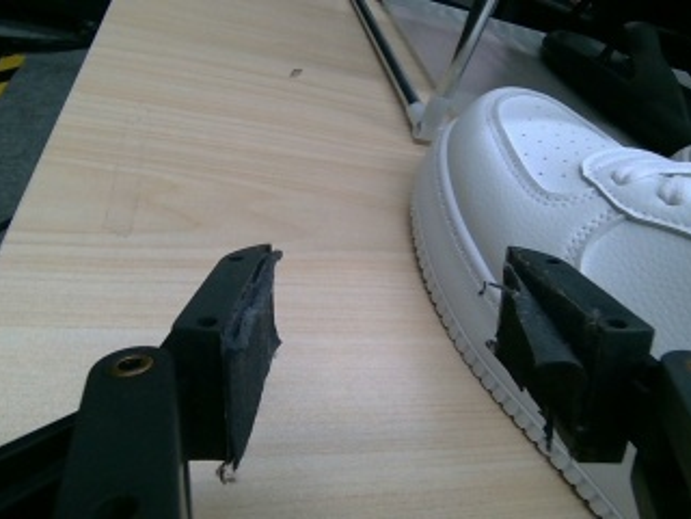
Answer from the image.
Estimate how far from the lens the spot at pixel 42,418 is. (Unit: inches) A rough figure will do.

5 in, roughly.

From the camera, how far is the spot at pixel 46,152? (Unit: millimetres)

Estimated at 183 mm.

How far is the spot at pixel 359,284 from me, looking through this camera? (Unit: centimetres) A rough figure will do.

18 cm or so.

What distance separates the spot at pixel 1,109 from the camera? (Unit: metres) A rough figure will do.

Around 1.10 m.

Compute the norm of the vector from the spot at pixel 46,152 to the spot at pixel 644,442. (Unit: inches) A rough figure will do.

About 8 in, straight-line.

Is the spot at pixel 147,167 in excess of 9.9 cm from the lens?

Yes.

